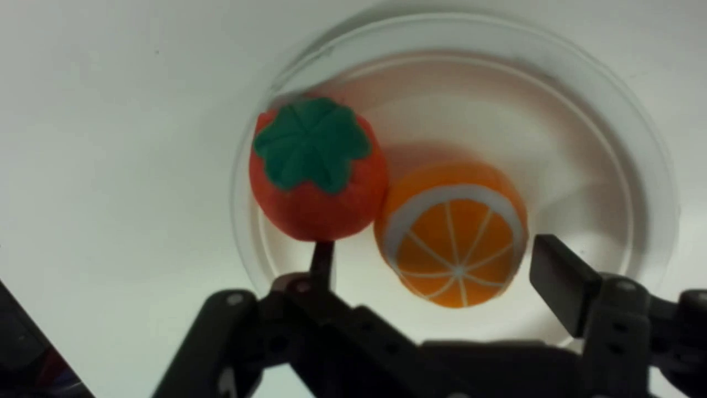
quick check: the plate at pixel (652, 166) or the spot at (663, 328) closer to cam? spot at (663, 328)
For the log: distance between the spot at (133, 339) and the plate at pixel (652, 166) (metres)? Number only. 0.308
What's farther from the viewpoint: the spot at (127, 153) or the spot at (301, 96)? spot at (127, 153)
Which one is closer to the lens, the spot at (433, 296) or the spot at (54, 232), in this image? spot at (433, 296)
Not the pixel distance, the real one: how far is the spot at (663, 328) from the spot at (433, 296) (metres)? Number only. 0.068
